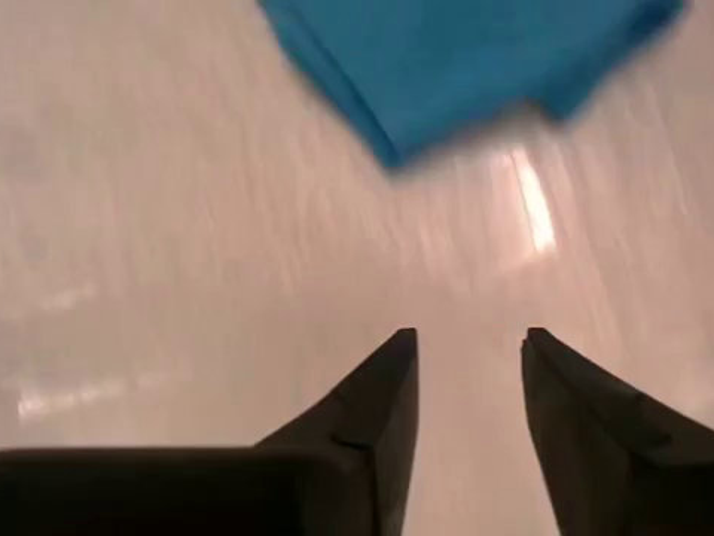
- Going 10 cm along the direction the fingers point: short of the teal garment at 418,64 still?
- yep
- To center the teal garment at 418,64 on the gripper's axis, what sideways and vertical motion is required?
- To center the teal garment at 418,64 on the tool axis, the gripper moves 1.4 cm to the left and 6.8 cm up.
